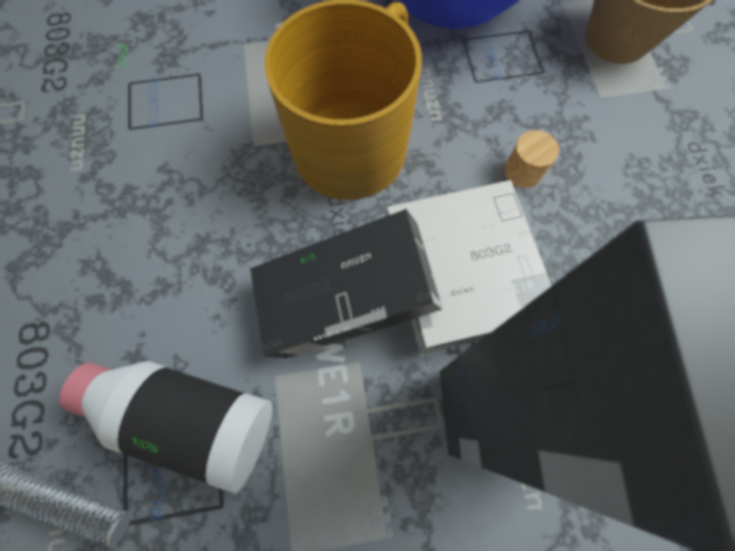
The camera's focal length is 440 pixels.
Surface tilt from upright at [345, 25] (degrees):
0
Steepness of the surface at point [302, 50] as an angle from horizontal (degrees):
89
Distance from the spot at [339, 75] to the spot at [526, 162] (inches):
6.1
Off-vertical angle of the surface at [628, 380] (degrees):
0
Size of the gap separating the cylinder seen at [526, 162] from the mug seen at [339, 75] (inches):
3.1
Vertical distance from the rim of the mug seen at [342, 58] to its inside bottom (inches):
3.6
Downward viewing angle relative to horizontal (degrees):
71
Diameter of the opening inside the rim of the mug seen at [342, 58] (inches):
3.5
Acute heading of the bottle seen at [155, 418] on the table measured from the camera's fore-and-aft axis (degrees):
72
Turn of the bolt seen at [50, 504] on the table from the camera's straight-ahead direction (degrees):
71
